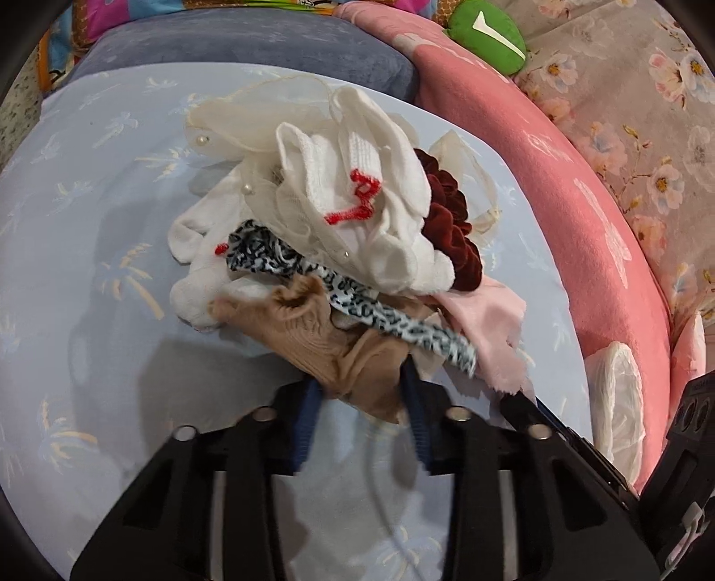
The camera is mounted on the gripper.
Q1. Depth reading at the pink cloth @ (486, 326)?
A1. Around 13.3cm.

Q2. The leopard-print strip @ (357, 308): more than 5cm from the lens or not? (Y/N)
A2. Y

Q3. depth from camera for the tan stocking @ (352, 352)
A3. Close to 10.2cm.

Q4. Calculate the distance from the pink cloth @ (486, 326) to the tan stocking @ (352, 352).
A4. Just about 7.6cm.

Q5. Depth reading at the dark red velvet scrunchie @ (452, 233)?
A5. About 12.1cm from the camera.

Q6. Is pixel (275, 216) nearer to the point the photo was taken from than pixel (428, 165)? (Y/N)
A6. Y

Q7. What depth would a depth sensor at the camera report for pixel (418, 461)?
A7. Maybe 12.4cm.

